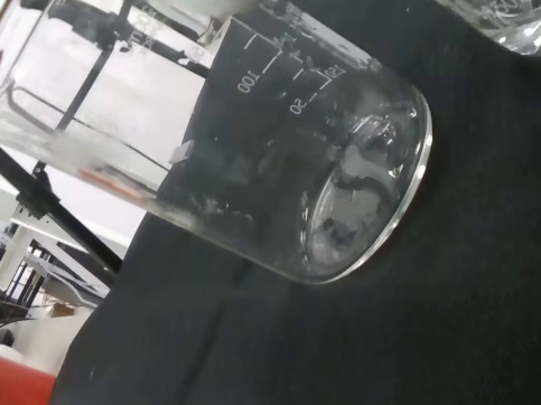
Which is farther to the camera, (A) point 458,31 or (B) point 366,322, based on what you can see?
(A) point 458,31

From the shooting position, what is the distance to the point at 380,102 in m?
0.172

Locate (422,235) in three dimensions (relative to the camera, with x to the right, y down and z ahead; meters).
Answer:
(0.034, 0.007, 0.153)

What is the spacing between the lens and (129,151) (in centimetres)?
15.2

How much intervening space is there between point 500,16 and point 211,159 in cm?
7.0

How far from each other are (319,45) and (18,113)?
70 mm

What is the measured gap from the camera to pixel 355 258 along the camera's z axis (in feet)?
0.558

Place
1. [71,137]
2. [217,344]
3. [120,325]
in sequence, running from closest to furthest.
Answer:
[71,137] → [217,344] → [120,325]

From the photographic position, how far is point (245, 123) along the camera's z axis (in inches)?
6.24

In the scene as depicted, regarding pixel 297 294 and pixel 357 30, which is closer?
pixel 297 294

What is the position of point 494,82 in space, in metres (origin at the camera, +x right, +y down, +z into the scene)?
(0.052, -0.028, 0.157)

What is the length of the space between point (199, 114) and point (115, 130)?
0.018 meters

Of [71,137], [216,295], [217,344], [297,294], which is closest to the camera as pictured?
[71,137]

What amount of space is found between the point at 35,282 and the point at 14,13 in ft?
13.287

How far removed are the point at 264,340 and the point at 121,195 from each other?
0.215ft

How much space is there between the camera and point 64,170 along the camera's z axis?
0.517 feet

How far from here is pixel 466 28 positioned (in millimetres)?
182

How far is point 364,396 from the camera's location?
5.61 inches

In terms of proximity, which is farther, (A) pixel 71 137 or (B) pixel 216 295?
(B) pixel 216 295

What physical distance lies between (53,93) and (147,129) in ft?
0.066

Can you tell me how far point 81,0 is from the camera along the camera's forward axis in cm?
13.6

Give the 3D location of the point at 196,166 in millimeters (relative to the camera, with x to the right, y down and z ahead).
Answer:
(-17, -8, 156)

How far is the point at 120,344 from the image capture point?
0.344 m
